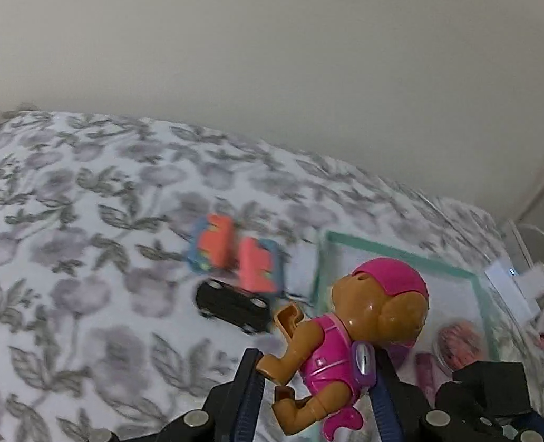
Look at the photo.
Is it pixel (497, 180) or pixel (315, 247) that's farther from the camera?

pixel (497, 180)

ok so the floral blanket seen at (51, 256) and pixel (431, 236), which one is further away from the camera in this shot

pixel (431, 236)

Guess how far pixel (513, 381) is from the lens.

around 13.6 cm

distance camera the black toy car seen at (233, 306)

around 28.5 cm

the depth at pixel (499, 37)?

around 37.9 cm

